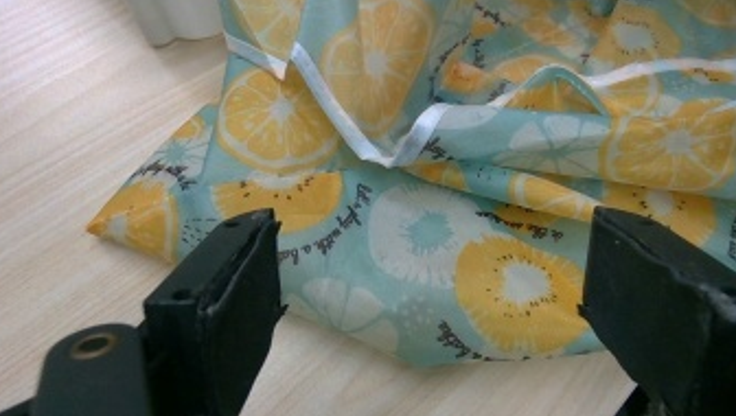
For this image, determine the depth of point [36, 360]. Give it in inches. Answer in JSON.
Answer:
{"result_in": 6.6}
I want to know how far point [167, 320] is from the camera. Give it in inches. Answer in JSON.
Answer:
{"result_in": 2.7}
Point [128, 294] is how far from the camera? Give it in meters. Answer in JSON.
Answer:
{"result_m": 0.177}
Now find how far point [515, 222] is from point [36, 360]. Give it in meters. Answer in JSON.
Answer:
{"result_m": 0.176}
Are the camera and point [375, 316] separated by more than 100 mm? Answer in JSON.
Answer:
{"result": true}
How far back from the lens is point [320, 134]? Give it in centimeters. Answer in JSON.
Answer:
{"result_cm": 18.3}
